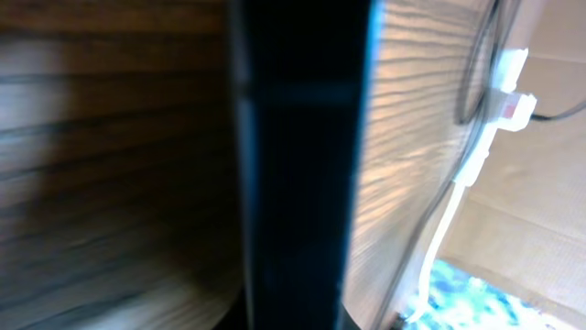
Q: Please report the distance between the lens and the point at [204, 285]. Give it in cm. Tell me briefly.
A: The camera is separated from the point at [204, 285] by 9.8 cm.
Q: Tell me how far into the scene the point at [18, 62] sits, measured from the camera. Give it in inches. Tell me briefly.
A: From where the picture was taken, the point at [18, 62] is about 1.8 in away.
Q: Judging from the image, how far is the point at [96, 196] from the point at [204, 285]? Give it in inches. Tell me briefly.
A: The estimated distance from the point at [204, 285] to the point at [96, 196] is 2.0 in.
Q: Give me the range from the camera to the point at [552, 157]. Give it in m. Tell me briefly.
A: Along the camera's viewing axis, the point at [552, 157] is 0.732 m out.
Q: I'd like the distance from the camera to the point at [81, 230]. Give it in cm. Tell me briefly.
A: Looking through the camera, the point at [81, 230] is about 6.2 cm away.
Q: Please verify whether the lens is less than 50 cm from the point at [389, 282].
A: yes
